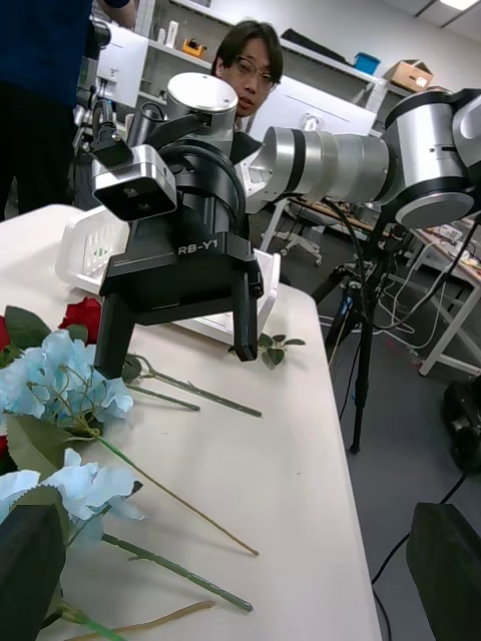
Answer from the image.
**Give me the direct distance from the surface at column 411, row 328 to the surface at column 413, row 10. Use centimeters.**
369.3 centimeters

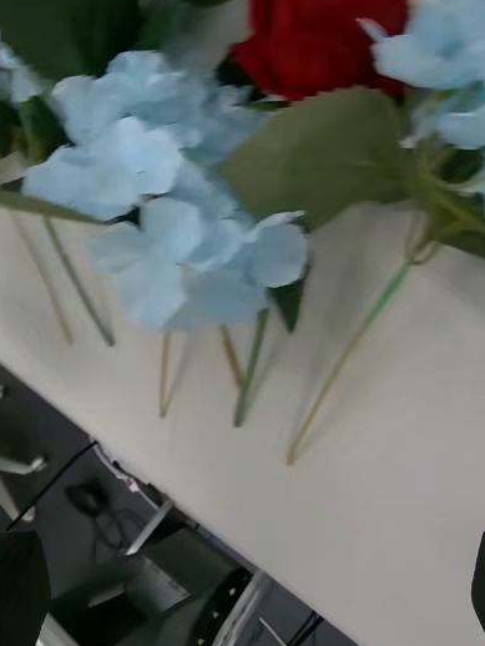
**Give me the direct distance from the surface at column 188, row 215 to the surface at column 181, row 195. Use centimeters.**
1.1 centimeters

